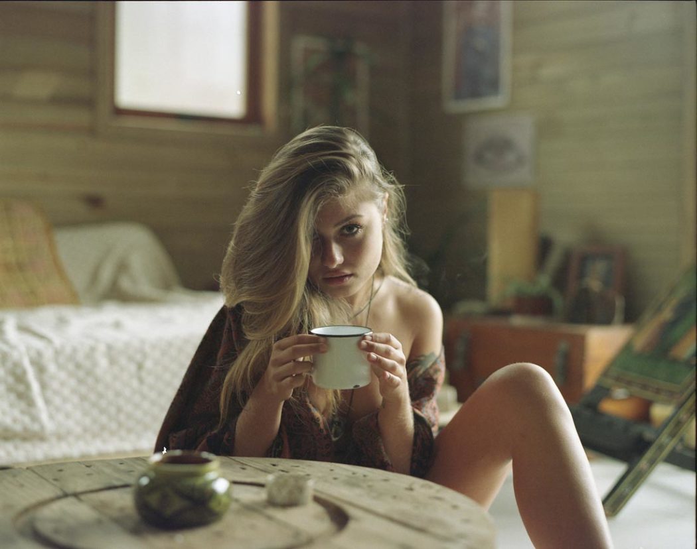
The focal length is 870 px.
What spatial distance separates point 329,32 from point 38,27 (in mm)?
1484

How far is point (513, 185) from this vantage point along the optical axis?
4.24 meters

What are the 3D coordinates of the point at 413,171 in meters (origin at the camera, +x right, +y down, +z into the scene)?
(0.36, -0.57, 4.85)

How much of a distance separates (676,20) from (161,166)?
239cm

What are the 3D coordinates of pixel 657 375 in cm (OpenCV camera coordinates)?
(92, 30, 261)

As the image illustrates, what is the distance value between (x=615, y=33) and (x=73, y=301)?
259cm

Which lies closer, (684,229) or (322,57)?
(684,229)

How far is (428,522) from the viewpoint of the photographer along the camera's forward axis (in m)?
0.94

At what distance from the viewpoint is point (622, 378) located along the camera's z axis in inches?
106

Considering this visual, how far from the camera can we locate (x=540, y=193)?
414 centimetres

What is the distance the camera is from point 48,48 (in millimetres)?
3875

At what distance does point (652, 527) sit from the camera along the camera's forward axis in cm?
242

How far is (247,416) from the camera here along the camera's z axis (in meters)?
1.37

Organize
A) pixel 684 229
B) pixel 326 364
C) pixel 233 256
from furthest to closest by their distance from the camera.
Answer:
pixel 684 229 → pixel 233 256 → pixel 326 364

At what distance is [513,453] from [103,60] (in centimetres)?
322

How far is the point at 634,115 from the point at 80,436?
2.61m

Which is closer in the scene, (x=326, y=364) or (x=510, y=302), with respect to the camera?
(x=326, y=364)

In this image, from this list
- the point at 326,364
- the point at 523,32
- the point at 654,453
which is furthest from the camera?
the point at 523,32

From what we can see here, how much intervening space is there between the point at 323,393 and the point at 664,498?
5.48 ft

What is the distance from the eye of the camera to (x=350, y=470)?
1.17 meters

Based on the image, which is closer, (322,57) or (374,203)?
(374,203)

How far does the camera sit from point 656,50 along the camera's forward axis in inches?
144

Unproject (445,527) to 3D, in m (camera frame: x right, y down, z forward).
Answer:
(0.10, 0.27, 0.92)
